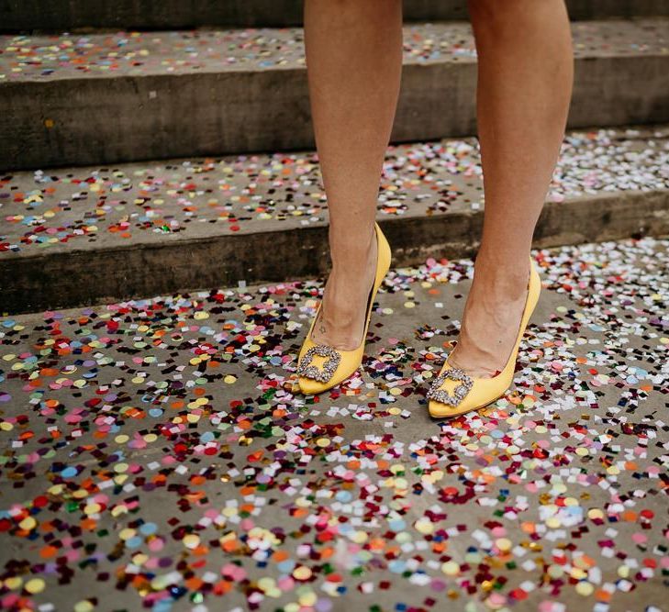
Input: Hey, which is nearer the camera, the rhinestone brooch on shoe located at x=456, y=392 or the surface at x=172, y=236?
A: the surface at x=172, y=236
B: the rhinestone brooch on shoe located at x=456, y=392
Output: B
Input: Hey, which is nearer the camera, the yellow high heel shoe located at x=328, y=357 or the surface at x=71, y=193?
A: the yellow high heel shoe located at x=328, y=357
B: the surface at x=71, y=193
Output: A
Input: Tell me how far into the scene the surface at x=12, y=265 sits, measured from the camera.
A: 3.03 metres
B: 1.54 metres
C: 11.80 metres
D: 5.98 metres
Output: B
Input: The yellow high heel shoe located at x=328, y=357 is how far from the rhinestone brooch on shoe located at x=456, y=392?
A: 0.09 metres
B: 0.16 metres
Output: B
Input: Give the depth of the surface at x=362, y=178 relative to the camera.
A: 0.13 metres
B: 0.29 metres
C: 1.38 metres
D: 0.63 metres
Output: C
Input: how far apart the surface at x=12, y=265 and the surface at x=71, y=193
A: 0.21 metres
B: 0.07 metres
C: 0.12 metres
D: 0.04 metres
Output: A
